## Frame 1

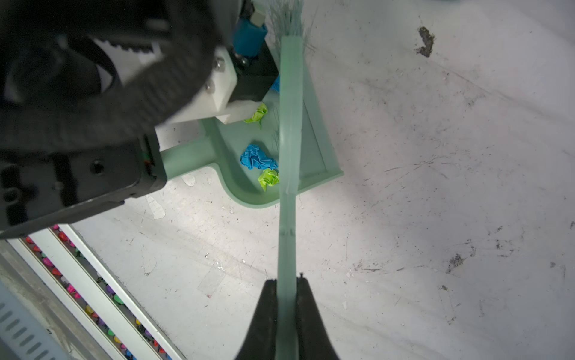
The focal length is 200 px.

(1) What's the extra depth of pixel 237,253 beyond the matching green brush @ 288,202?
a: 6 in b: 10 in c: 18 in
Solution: a
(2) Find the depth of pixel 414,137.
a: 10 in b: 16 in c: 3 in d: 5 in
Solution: a
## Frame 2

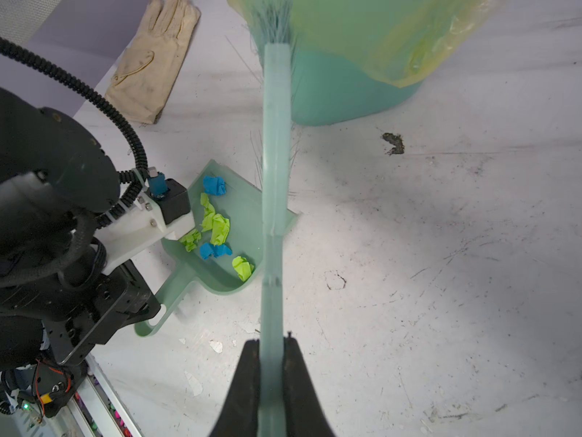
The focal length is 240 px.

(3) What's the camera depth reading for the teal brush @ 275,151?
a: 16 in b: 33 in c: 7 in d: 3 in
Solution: d
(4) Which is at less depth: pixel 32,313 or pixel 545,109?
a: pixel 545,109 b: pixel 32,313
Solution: b
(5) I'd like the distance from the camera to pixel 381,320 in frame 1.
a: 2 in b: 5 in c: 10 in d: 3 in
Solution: c
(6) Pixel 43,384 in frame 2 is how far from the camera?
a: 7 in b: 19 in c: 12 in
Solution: c
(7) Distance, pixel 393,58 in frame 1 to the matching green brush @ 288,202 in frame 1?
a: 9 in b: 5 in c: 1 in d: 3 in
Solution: a
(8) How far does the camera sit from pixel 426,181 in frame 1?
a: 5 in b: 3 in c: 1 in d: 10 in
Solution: d
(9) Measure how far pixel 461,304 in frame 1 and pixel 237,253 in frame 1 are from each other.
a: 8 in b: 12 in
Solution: b
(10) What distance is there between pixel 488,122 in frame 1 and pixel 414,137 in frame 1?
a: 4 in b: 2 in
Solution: a
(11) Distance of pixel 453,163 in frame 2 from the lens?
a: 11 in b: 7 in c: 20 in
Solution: a
